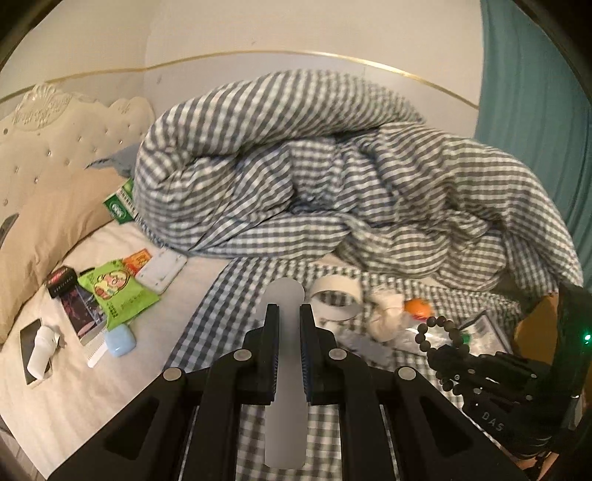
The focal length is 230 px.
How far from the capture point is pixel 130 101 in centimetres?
87.5

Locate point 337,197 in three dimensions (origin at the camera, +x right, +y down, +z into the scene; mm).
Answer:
(97, -109, 430)

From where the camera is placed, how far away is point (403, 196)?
0.37m

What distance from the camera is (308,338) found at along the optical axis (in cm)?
9.0

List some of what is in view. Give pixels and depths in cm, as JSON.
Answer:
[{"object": "grey shoehorn", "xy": [284, 370], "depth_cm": 10.9}]

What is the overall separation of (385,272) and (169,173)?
42.7cm

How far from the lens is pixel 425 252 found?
0.42 metres

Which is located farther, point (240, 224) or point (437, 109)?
point (437, 109)

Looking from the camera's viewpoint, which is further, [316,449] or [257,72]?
[257,72]

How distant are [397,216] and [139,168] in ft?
1.49

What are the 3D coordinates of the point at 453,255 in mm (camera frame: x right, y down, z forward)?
(374, 4, 415)

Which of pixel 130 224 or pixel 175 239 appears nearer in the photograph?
pixel 175 239

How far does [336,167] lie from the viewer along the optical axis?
40.6 centimetres

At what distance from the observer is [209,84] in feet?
3.26

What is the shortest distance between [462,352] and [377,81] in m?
1.25

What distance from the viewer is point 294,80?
0.949 feet

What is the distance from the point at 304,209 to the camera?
0.49 metres

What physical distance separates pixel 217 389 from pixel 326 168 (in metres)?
0.42
